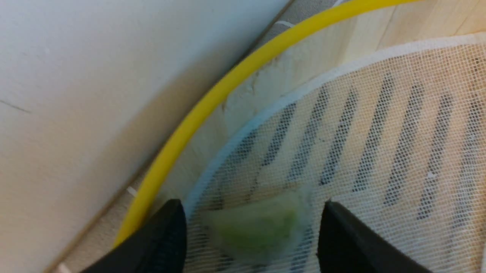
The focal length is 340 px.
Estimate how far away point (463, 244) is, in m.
0.140
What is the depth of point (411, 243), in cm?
14.1
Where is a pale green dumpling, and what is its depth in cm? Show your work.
Pixel: (255, 230)
Endpoints: (212, 244), (310, 217)
Size in the image = sqrt((310 - 212)^2 + (244 - 217)^2) = 102 px
Actual size: about 4.3 cm
Depth = focal length * actual size / size in the image = 340 * 4.3 / 102 = 14.3 cm
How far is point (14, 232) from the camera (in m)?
0.145
